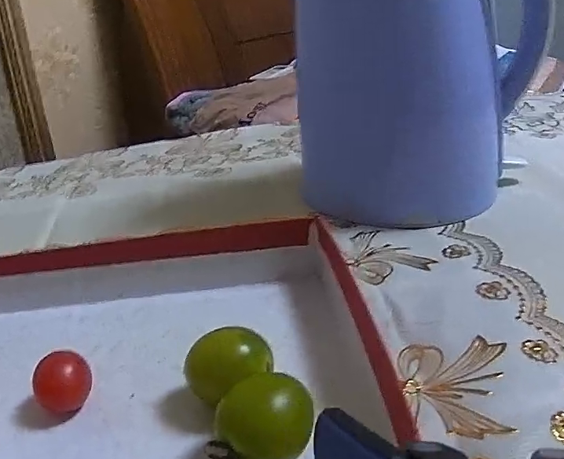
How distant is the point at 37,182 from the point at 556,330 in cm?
48.7

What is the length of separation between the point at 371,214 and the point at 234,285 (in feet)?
0.390

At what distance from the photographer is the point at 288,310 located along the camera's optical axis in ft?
0.954

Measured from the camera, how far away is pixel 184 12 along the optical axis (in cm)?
124.1

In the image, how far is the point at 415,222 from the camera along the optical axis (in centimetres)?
38.0

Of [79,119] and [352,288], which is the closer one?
[352,288]

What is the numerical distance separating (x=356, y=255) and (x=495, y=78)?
168 millimetres

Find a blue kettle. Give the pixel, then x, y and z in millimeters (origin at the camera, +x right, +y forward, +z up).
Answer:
[403,58], at (79, 354, 106)

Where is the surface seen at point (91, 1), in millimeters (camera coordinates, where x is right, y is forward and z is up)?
(-390, 1157, 503)

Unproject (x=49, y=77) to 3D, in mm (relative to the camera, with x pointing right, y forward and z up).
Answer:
(-460, 1097, 317)

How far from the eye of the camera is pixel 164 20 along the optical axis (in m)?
1.193

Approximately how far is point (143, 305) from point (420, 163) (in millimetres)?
195

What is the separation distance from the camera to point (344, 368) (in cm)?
24.3

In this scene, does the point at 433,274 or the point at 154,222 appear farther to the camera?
the point at 154,222

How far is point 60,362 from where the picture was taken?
224mm

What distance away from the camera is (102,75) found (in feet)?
3.953

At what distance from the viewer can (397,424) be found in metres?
0.180

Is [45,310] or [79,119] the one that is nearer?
[45,310]
